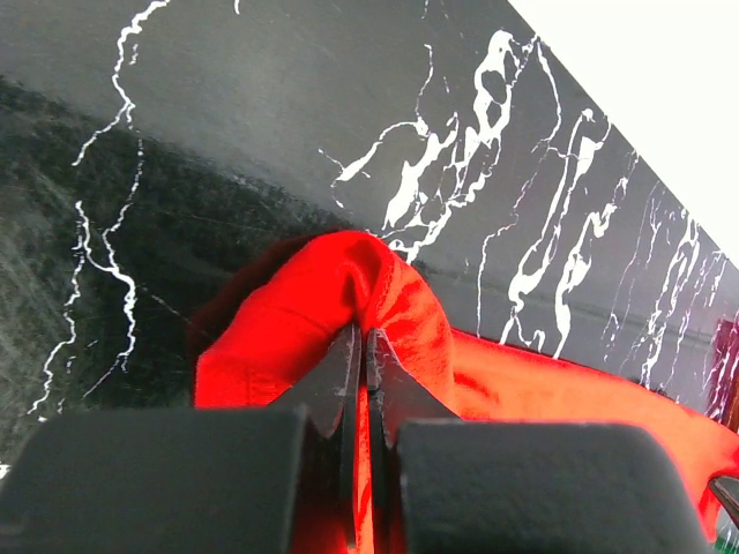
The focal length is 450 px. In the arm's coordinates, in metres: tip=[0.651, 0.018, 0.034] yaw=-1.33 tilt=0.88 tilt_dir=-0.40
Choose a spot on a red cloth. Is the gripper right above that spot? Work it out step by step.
Red cloth: pixel (344, 276)
Going straight down, the gripper lands at: (339, 327)
Error right in the picture ≈ -0.007 m
Error up in the picture ≈ 0.022 m
Picture right, in the arm's axes = (cos(yaw), sin(yaw)) = (cos(-1.33), sin(-1.33)) = (0.238, -0.971)
Picture up, in the arm's axes = (-sin(yaw), cos(yaw)) = (0.971, 0.238)
Move = error right × picture right + error up × picture up = -0.007 × (0.238, -0.971) + 0.022 × (0.971, 0.238) = (0.020, 0.012) m
Goal = tip + move = (0.651, 0.018) + (0.020, 0.012) = (0.671, 0.030) m
Length of the move = √(0.020² + 0.012²) = 0.023 m
Lined up (within 0.02 m)? 0.023 ≥ 0.02, so no
